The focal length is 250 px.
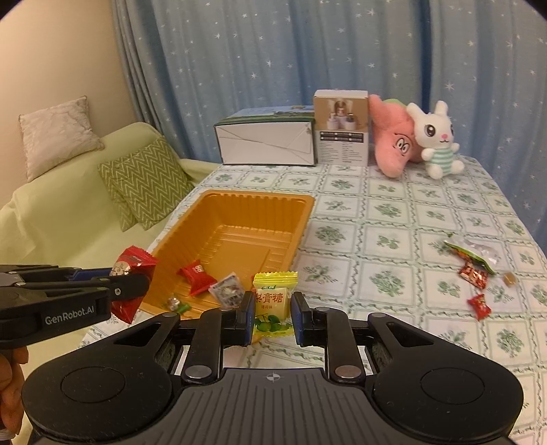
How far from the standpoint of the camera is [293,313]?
0.117m

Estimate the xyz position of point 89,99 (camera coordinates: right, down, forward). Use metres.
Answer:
(-1.107, -0.832, 1.076)

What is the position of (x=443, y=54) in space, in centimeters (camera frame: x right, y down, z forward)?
(48.7, -52.2, 46.4)

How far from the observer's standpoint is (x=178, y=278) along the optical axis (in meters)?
0.396

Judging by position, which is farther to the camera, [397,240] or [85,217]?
[85,217]

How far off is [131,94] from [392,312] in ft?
5.768

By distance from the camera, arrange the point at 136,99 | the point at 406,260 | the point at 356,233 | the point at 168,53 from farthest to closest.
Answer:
1. the point at 136,99
2. the point at 168,53
3. the point at 356,233
4. the point at 406,260

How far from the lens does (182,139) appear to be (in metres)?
1.407

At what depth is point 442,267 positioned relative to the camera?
33.9 cm

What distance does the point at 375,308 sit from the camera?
0.312 metres

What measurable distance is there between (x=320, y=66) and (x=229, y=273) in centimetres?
80.7

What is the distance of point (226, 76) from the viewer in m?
0.968

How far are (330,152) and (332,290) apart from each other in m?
0.405

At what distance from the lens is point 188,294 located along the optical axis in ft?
1.236

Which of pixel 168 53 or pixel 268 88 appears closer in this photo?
pixel 268 88

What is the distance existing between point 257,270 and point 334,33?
2.620ft

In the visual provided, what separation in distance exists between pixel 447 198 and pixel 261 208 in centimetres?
40.5

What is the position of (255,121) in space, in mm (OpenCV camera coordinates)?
(-44, -298, 614)

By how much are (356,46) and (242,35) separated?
1.501 feet

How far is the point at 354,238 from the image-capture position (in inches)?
16.61

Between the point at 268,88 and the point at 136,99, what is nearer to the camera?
the point at 268,88

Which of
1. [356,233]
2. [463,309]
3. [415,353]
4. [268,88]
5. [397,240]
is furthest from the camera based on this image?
[268,88]

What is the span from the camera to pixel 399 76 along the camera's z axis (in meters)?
0.575
